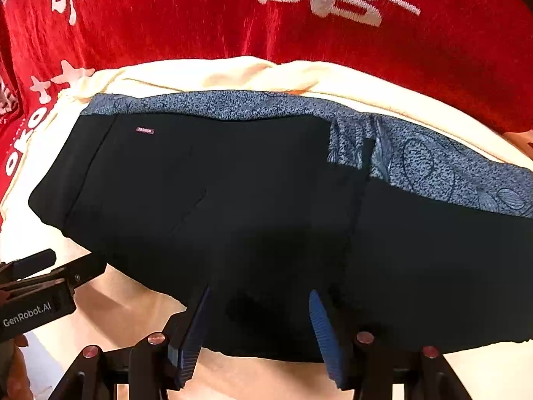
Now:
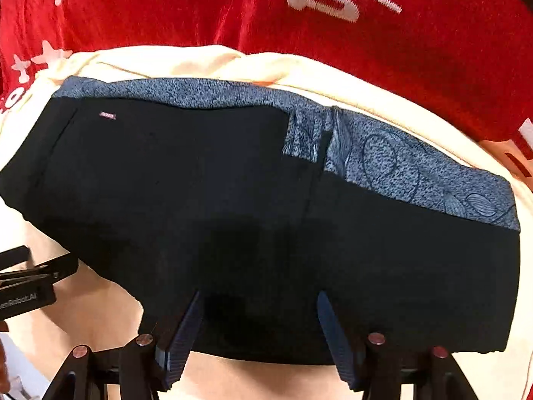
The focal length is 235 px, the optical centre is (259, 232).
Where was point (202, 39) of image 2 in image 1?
[230, 50]
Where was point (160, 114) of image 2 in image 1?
[200, 127]
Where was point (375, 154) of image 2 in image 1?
[413, 157]
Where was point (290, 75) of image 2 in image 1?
[322, 82]
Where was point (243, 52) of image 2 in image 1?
[272, 61]
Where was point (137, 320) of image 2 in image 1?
hidden
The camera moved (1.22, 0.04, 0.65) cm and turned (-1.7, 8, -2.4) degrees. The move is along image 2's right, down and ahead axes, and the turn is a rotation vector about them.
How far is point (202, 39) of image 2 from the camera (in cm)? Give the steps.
Match in image 1: (230, 50)
Lens distortion: too large to triangulate
Estimated depth ≈ 20.8 cm
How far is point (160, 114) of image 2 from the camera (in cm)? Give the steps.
Match in image 1: (200, 127)
Lens distortion: too large to triangulate
Estimated depth ≈ 19.1 cm
